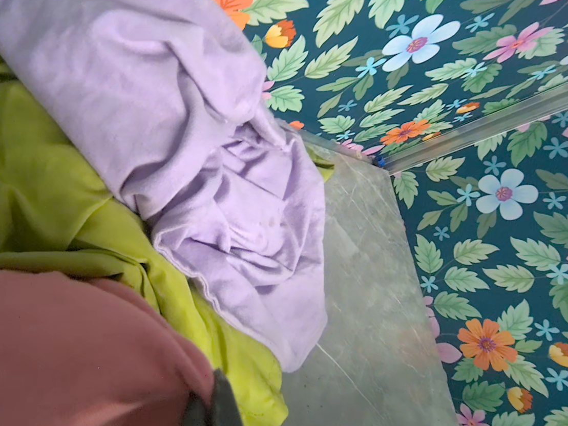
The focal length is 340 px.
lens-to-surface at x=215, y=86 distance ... 188mm
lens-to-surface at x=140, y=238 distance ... 166mm
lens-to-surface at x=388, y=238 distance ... 698mm
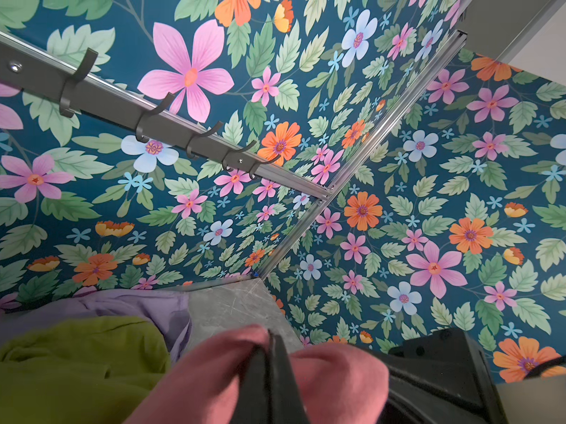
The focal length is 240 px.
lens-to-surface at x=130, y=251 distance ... 472mm
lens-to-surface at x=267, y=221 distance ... 742mm
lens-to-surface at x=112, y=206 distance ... 387mm
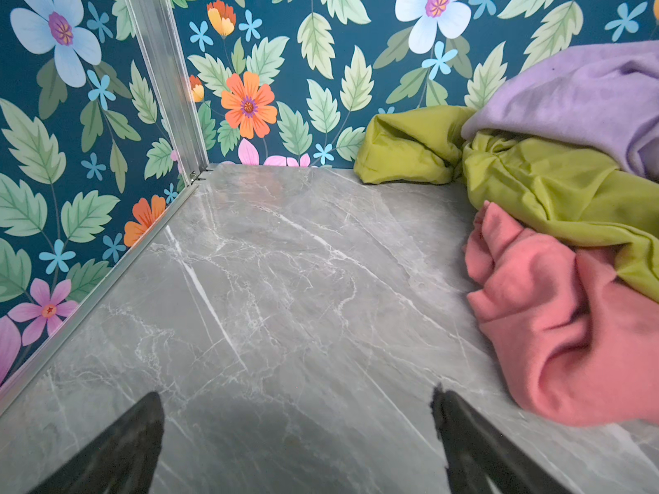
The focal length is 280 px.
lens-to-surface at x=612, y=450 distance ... 169mm
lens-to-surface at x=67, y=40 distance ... 258mm
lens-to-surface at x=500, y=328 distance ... 196mm
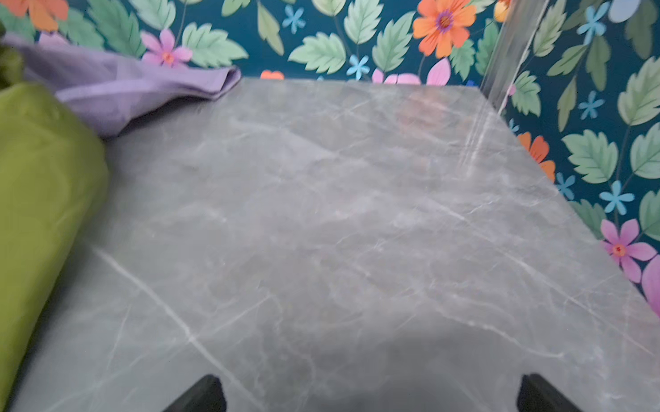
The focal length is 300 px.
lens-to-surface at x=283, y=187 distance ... 276mm
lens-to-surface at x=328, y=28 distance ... 418mm
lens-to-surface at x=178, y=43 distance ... 427mm
